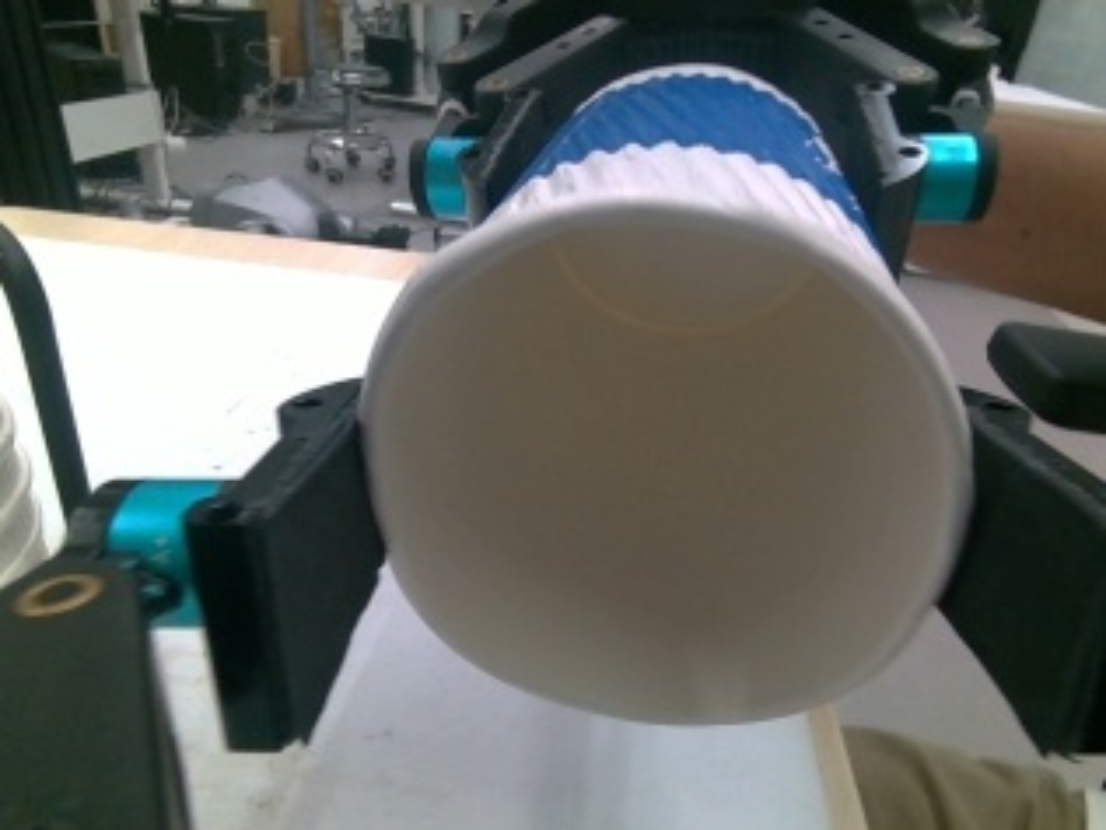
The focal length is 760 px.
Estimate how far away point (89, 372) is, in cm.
36.3
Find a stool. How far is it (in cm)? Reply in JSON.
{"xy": [344, 141], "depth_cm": 320.0}
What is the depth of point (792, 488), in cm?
8.7
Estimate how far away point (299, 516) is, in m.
0.075
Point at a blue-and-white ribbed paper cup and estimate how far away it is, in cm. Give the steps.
Location: (663, 425)
Opposite edges: (393, 570), (900, 294)
Span in pixels = √((900 - 393)² + (570 - 294)²) = 577 px
True span ≈ 6.4 cm
Distance from the camera = focal length × true span / span in pixels = 760 × 6.4 / 577 = 8.4 cm
